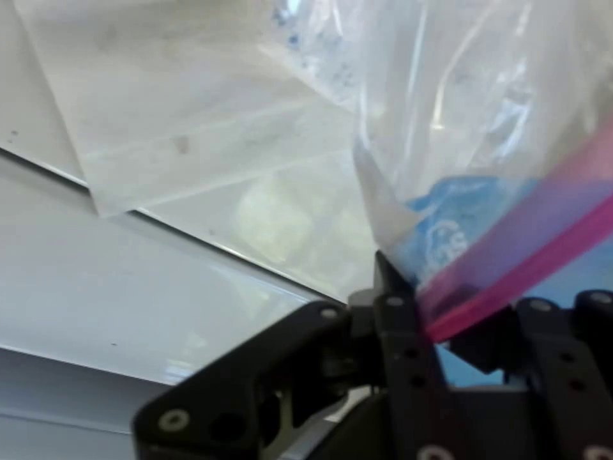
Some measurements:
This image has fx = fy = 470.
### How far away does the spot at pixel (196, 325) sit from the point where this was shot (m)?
approximately 0.269 meters

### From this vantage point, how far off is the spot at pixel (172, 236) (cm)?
approximately 24.3 centimeters

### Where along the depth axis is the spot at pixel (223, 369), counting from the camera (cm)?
approximately 9.8 centimeters

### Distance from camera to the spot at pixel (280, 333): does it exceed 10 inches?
no

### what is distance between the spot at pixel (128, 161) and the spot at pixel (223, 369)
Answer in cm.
approximately 14.6 centimeters

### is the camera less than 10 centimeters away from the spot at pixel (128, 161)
no

